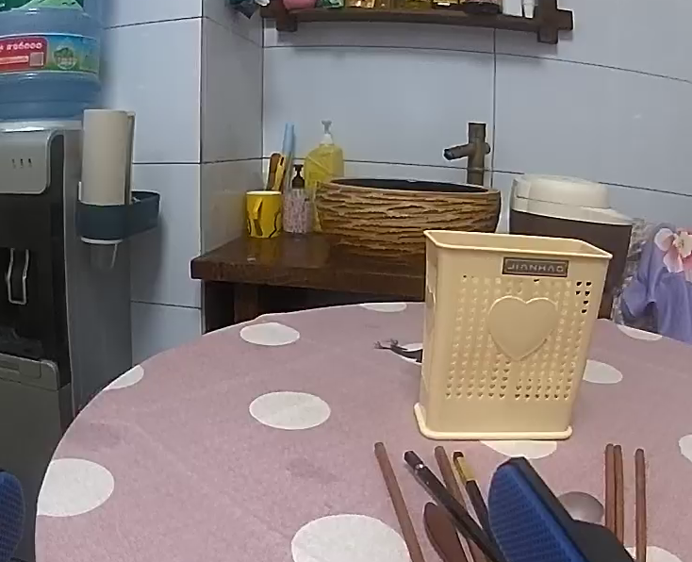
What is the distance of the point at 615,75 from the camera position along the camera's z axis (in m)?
1.307

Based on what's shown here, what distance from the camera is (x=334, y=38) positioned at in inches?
54.84

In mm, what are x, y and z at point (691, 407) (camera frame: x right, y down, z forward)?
(363, 124, 511)

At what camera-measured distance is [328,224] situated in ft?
3.758

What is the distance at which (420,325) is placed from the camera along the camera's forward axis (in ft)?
2.449

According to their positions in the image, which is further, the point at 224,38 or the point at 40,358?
the point at 224,38

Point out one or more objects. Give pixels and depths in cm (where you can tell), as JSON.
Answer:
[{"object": "water dispenser", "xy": [29, 273]}, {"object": "cream perforated utensil holder", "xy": [512, 330], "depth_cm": 43.2}]

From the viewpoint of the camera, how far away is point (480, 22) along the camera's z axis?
4.210 ft

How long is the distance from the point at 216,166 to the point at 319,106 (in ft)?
1.279

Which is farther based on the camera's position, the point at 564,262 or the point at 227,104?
the point at 227,104

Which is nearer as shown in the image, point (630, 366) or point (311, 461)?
point (311, 461)

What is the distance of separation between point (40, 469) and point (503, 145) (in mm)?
1292

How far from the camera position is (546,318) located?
1.412 ft

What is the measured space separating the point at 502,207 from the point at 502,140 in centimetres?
16.7

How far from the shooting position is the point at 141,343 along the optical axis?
121.0 cm

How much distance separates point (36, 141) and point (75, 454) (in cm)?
65.5

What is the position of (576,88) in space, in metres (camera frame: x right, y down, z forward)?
(0.597, -0.484, 1.333)

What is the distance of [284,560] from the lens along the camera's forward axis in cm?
29.7
